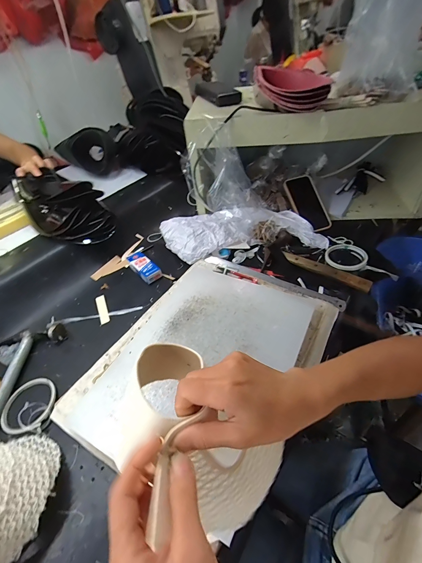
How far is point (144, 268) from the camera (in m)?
0.653
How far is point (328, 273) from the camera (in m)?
0.583
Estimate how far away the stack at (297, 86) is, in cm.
60.0
